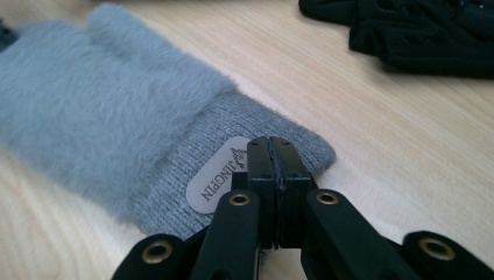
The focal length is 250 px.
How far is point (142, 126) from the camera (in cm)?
12.7
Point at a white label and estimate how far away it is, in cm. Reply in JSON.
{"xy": [216, 175], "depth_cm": 10.9}
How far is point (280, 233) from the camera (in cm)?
7.7
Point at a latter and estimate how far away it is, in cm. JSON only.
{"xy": [430, 35], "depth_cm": 15.5}
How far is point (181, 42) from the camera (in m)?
0.181
